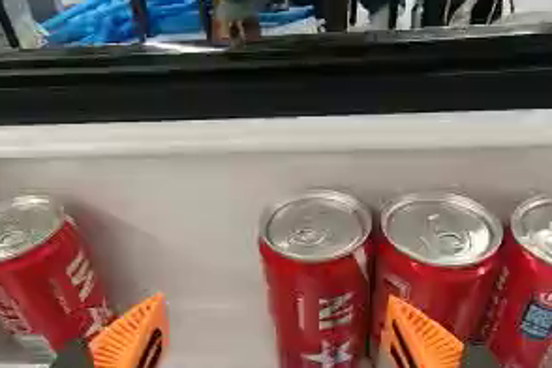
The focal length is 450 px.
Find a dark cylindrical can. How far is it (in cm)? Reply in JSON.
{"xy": [316, 237], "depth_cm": 21.3}
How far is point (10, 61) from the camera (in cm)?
21.9
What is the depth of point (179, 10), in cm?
306.1
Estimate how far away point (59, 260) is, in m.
0.23
